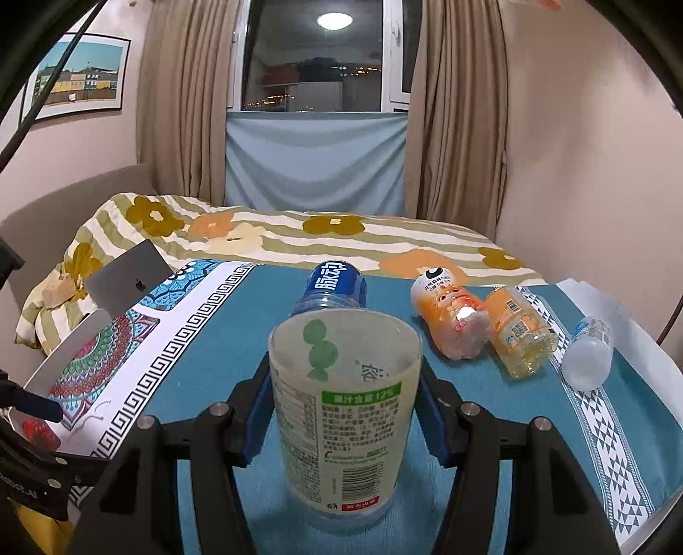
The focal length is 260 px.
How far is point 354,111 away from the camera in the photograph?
49.98 inches

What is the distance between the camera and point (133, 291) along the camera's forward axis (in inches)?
20.00

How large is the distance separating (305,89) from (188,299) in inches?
59.41

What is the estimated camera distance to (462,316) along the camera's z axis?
203mm

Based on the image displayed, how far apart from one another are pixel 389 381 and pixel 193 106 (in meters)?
1.65

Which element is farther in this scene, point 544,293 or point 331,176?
point 331,176

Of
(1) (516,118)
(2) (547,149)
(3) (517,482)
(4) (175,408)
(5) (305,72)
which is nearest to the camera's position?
(3) (517,482)

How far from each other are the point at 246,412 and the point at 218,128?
1.62 m

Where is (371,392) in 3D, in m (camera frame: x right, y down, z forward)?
(0.009, 0.030, 0.074)

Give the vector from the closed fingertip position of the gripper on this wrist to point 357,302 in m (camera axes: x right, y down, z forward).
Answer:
(0.012, -0.027, 0.093)

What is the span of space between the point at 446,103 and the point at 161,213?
1.54m

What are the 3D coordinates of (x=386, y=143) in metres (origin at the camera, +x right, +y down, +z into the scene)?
(0.253, -0.849, 1.324)

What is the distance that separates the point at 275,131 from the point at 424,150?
0.85 m

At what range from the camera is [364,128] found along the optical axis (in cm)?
128.4

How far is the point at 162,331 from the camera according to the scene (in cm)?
24.4

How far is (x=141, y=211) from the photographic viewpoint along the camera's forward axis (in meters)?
0.89

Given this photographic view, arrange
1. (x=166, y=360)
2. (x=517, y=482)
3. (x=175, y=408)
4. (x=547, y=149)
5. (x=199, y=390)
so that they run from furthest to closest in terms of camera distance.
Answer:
(x=547, y=149)
(x=166, y=360)
(x=199, y=390)
(x=175, y=408)
(x=517, y=482)

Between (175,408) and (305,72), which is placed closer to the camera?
(175,408)

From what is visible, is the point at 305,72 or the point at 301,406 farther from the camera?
the point at 305,72

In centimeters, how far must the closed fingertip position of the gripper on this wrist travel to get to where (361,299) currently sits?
11.4

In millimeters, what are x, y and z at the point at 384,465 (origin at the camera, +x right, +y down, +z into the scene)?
(17, 68, 86)

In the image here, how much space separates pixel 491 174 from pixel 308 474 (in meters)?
1.57

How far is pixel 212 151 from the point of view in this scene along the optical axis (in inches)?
48.75

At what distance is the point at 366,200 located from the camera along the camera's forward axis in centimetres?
150.8

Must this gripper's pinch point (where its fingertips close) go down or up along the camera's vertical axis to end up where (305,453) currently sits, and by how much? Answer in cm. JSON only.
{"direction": "down", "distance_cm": 2.3}

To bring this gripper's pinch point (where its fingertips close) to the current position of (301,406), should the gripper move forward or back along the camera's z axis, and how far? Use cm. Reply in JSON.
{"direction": "back", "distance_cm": 5.2}

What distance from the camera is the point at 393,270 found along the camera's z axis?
2.615ft
